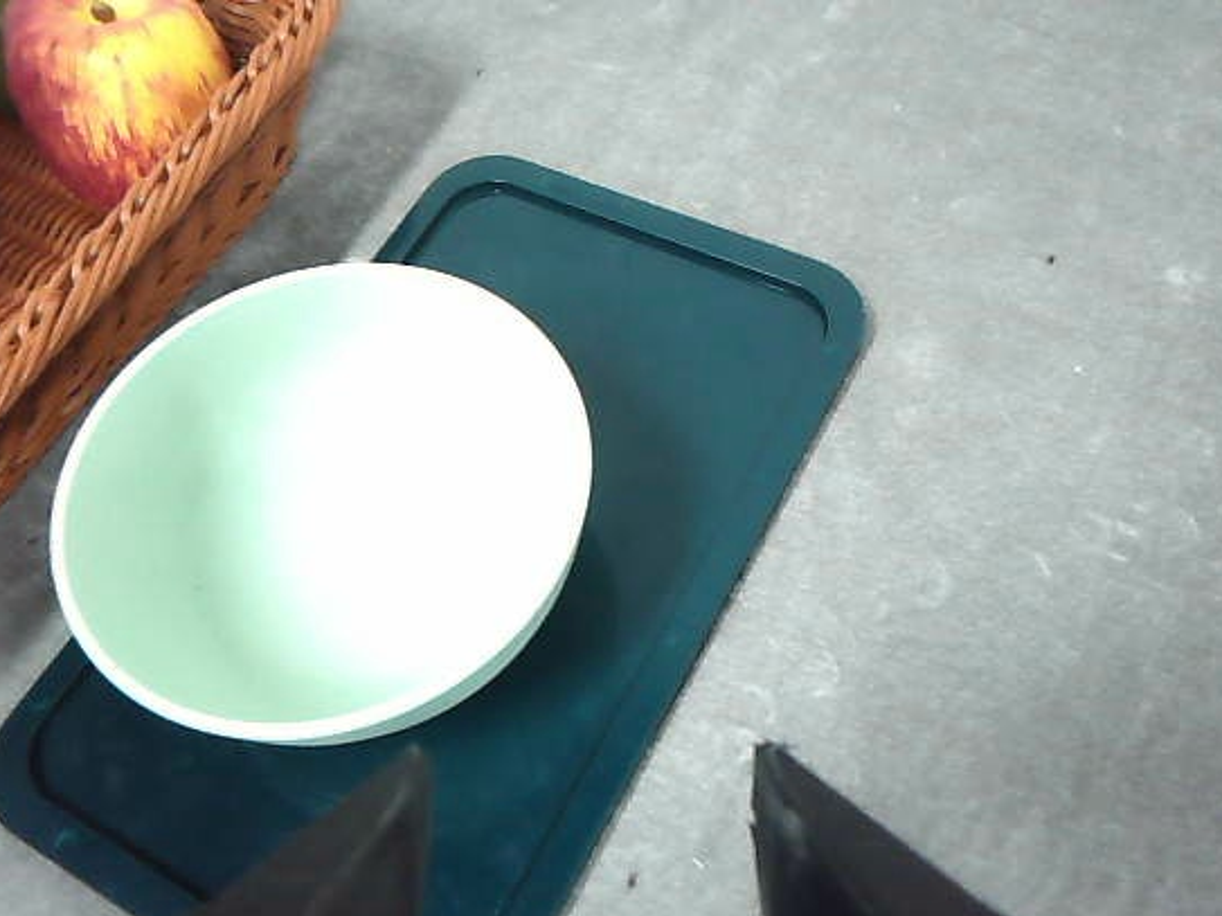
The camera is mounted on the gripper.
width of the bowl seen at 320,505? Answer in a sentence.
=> The width across the bowl seen at 320,505 works out to 13.0 cm.
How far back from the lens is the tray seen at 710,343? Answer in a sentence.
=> In this image, the depth of the tray seen at 710,343 is roughly 32.6 cm.
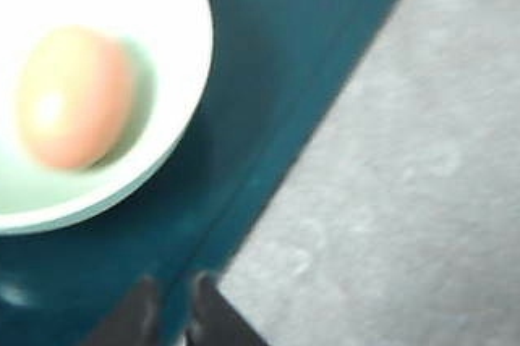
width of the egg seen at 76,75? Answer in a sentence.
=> The width across the egg seen at 76,75 works out to 4.2 cm.
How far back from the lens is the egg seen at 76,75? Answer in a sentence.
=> In this image, the depth of the egg seen at 76,75 is roughly 26.2 cm.
